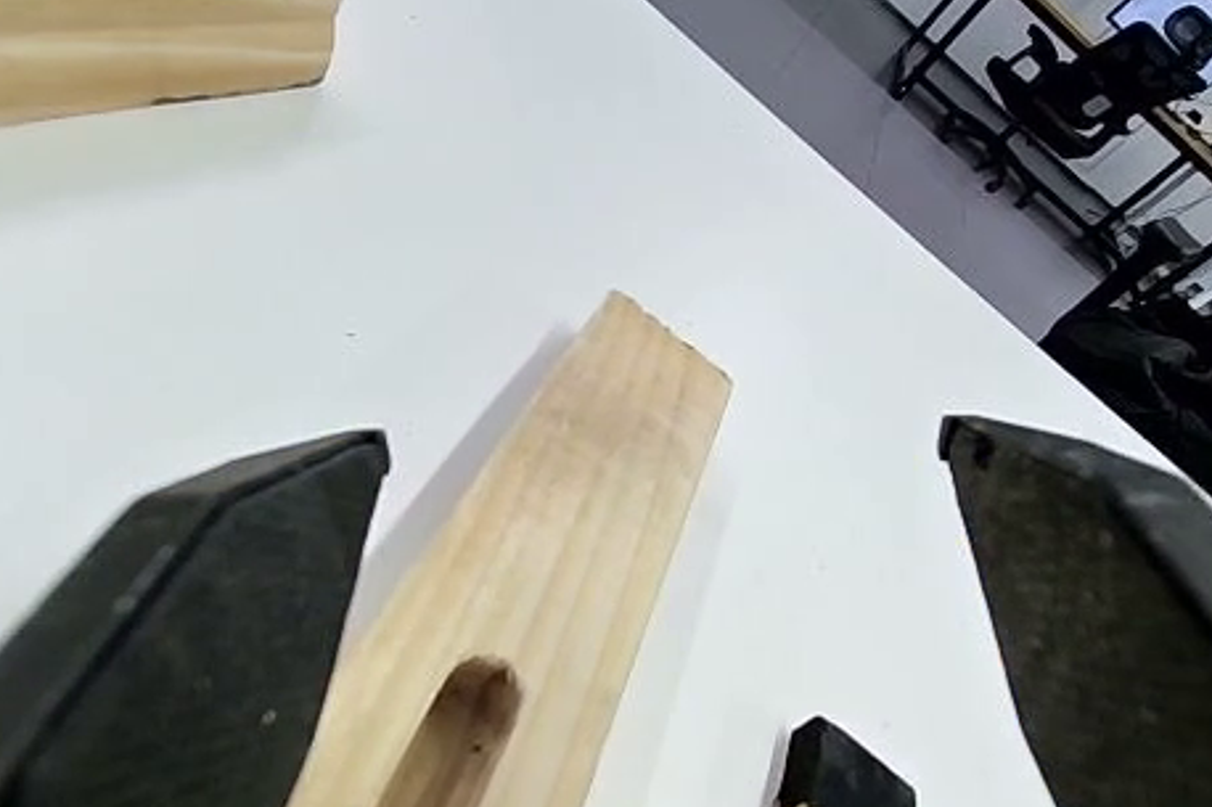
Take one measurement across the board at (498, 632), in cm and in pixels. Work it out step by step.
Physical size ~ 3.7 cm
Edge pixels: (394, 593), (622, 679)
Apparent size = sqrt((622 - 394)**2 + (679 - 593)**2) = 244 px
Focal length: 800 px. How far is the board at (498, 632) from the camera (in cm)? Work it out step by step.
Depth = focal length * physical size / apparent size = 800 * 3.7 / 244 = 12.1 cm
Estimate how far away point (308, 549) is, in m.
0.081
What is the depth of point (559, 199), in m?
0.241
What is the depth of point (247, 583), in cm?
7.0
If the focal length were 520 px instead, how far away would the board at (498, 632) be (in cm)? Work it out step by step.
Depth = focal length * physical size / apparent size = 520 * 3.7 / 244 = 7.9 cm
